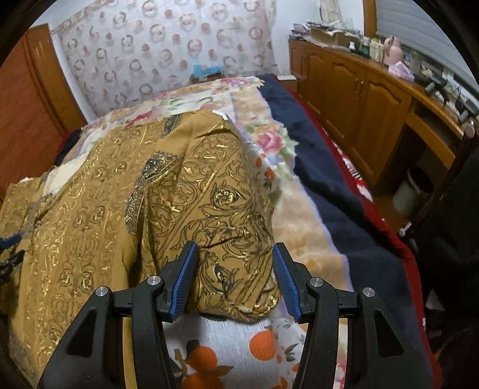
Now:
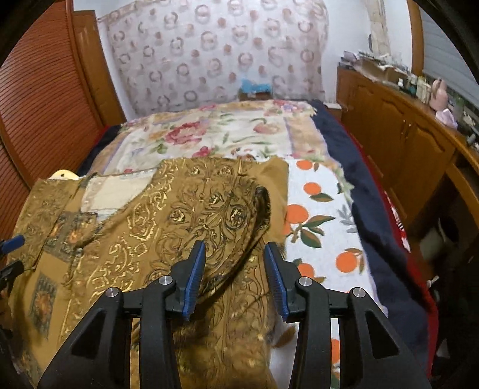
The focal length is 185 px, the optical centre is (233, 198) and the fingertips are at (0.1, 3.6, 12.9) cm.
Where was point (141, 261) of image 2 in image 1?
[72, 212]
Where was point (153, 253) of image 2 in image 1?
[79, 203]
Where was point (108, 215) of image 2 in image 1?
[58, 191]
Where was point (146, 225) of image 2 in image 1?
[79, 187]
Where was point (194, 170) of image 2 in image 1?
[115, 140]
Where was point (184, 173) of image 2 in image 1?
[108, 144]
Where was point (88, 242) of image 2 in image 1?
[44, 214]
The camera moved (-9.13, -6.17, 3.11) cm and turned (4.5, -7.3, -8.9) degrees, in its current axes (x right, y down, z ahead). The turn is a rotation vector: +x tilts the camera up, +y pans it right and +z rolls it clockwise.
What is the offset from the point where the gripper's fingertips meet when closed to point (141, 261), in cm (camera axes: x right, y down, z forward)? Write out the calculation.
Same point in image 1: (72, 212)
Lens distortion: too large to triangulate
Estimated depth ≈ 16.0 cm
Right of the camera ≈ -9.2 cm
Down from the camera ≈ 6.3 cm
From the fingertips = (right, down, depth) − fingertips = (-9.2, 6.3, 16.0) − (0.1, 3.6, 12.9) = (-9.3, 2.7, 3.1) cm
Would the fingertips close on that exact spot? no
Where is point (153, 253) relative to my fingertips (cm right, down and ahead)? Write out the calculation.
Same point in image 1: (79, 203)
Lens distortion: too large to triangulate
Estimated depth ≈ 16.5 cm
Right of the camera ≈ -8.0 cm
Down from the camera ≈ 5.5 cm
From the fingertips = (right, down, depth) − fingertips = (-8.0, 5.5, 16.5) − (0.1, 3.6, 12.9) = (-8.1, 1.9, 3.6) cm
Would the fingertips close on that exact spot? no
